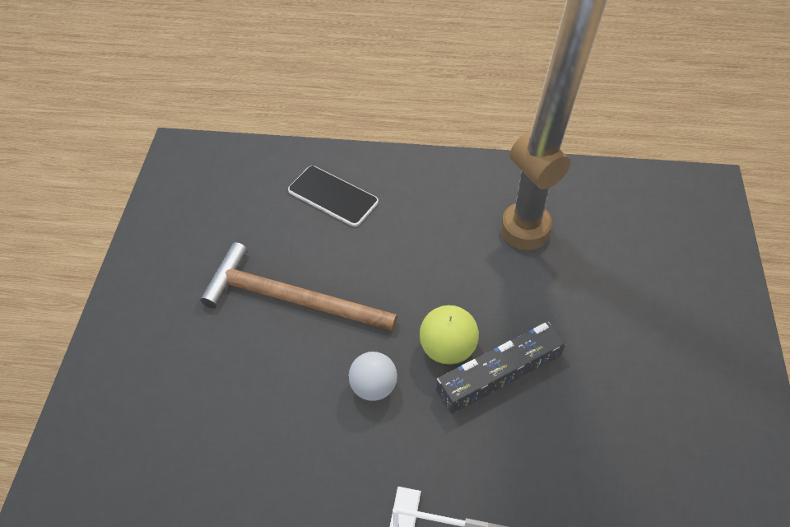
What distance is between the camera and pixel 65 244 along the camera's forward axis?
6.947 feet

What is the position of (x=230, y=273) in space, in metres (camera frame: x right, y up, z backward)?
(-0.252, -0.016, -1.145)

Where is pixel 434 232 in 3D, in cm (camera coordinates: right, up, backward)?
(6.5, 5.0, -122.0)

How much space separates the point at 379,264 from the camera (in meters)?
1.183

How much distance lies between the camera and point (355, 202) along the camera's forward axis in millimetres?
1250

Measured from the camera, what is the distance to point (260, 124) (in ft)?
7.854

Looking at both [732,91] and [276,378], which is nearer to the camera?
[276,378]

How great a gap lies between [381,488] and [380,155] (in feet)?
1.964

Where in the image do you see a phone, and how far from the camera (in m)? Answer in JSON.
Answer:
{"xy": [333, 196], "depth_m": 1.258}

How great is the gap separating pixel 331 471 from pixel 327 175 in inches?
20.48

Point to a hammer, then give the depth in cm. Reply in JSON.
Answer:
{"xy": [287, 292], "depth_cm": 112.5}

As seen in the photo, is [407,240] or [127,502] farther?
[407,240]

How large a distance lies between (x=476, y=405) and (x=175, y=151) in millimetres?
705

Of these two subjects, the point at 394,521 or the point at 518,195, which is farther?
the point at 518,195

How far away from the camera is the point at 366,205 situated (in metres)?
1.245

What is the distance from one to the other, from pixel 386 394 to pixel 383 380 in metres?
0.027

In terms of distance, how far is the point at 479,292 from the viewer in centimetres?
115.0

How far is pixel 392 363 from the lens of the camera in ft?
3.354

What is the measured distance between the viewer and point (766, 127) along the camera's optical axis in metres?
2.362
